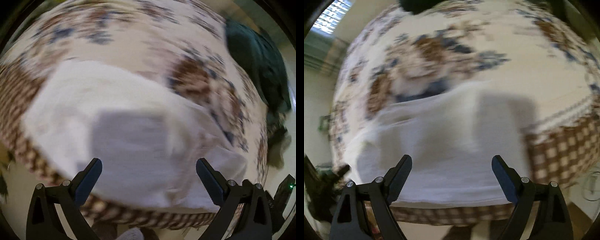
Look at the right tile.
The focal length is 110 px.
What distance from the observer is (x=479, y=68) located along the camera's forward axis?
0.781 feet

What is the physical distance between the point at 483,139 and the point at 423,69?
0.25m

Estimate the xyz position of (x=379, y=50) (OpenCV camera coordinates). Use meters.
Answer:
(-0.397, -0.413, 0.427)

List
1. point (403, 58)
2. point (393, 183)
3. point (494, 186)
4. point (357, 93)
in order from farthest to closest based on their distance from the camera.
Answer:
point (357, 93)
point (403, 58)
point (494, 186)
point (393, 183)

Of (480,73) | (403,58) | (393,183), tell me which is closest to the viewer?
(393,183)

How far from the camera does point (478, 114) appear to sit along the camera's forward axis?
0.692 feet

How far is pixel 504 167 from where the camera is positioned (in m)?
0.09

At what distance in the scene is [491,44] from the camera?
0.23 m

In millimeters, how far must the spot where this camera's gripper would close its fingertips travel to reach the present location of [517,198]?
87

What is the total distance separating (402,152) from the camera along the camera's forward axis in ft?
0.86

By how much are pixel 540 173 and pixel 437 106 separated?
0.883 ft

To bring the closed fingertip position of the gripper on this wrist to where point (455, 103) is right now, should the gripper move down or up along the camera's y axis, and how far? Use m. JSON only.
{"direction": "up", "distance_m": 0.079}

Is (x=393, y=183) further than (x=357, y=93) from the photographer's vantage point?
No

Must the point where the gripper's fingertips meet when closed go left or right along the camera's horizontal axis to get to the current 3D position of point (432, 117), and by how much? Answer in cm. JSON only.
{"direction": "left", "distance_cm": 4.0}

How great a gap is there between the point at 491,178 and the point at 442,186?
0.355ft

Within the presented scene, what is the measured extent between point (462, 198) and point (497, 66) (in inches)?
12.14

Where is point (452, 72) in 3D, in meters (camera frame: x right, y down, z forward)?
(0.002, -0.130, 0.259)

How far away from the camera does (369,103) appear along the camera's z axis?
0.36m

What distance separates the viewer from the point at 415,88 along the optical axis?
0.949ft

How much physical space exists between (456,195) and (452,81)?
0.846 ft

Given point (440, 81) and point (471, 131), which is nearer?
point (471, 131)

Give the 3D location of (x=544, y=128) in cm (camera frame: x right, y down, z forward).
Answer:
(19.4, 0.7, 17.8)

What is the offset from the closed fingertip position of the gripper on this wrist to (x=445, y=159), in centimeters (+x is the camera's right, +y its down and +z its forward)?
(-1.3, 3.4, 9.8)

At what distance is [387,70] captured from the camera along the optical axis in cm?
35.6

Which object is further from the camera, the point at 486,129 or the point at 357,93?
the point at 357,93

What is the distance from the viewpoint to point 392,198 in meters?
0.06

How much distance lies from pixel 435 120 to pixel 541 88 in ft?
0.83
